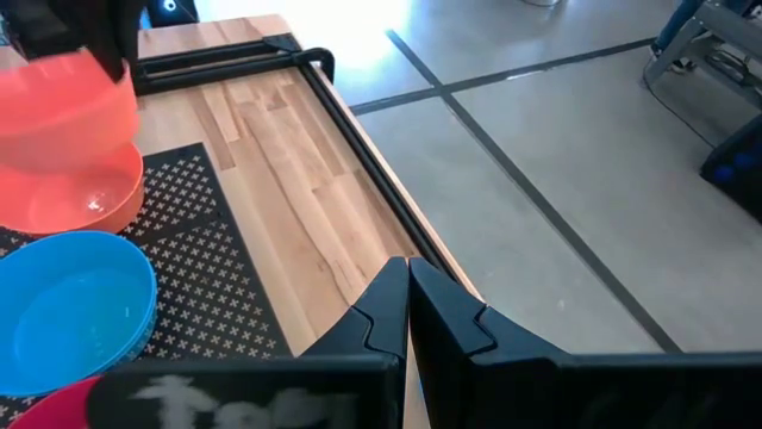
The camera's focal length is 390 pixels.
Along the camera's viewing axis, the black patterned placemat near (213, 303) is 34.3 cm out.
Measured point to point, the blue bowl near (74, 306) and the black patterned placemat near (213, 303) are 10.4 cm apart.
